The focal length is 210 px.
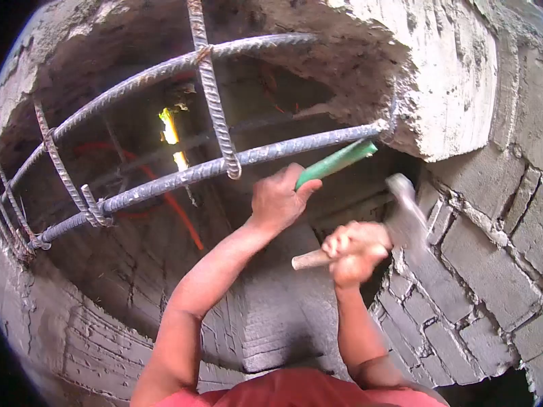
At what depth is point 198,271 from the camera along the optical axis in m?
0.342

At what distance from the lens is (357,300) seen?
314mm

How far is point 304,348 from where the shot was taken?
5.008 feet

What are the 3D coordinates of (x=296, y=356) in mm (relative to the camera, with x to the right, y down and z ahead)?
(178, 1346, 1450)

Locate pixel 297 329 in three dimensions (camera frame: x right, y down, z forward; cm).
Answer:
(24.0, 129.9, 184.8)

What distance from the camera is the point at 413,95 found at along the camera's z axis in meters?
0.164

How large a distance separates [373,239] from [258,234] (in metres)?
0.188

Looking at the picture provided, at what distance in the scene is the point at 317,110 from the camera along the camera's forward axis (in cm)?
29.3

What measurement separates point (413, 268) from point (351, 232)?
0.595m

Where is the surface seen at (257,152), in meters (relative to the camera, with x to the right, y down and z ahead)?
(-0.014, -0.052, 0.209)

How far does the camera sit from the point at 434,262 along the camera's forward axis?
1.719ft

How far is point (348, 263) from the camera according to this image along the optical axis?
29.2cm

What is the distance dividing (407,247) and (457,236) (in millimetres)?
280

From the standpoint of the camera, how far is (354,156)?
0.884 feet

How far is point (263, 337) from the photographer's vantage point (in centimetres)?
184.4
